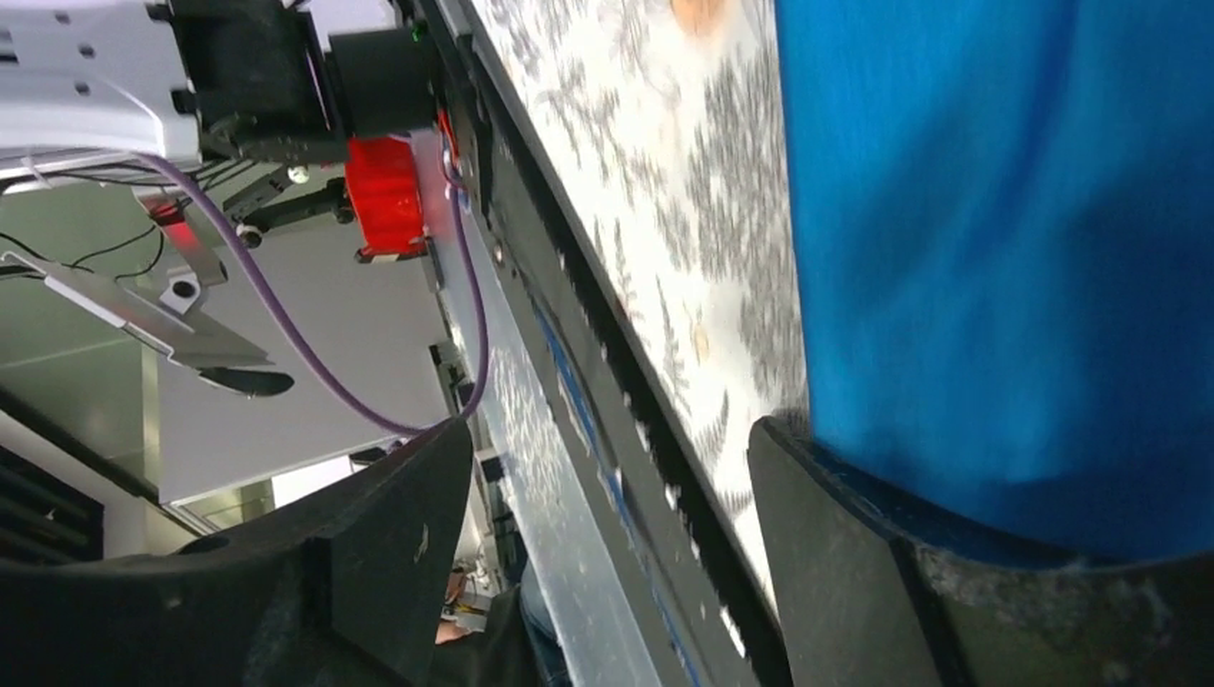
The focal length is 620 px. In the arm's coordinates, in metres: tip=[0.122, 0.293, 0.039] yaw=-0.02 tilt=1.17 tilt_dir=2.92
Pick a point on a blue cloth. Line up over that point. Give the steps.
Blue cloth: pixel (1001, 122)
Spot straight below the gripper: (734, 386)
Error right in the picture: about 0.044 m
Error up in the picture: about 0.082 m
Picture right, in the arm's axes = (cos(yaw), sin(yaw)) = (cos(-0.02), sin(-0.02)) = (1.000, -0.020)
Picture up, in the arm's axes = (-sin(yaw), cos(yaw)) = (0.020, 1.000)
Move = error right * picture right + error up * picture up = 0.044 * (1.000, -0.020) + 0.082 * (0.020, 1.000) = (0.046, 0.081) m
Goal = tip + move = (0.122, 0.293) + (0.046, 0.081) = (0.168, 0.374) m
Distance to move = sqrt(0.046^2 + 0.081^2) = 0.093 m
Lined up already (within 0.02 m)? 0.093 >= 0.02, so no
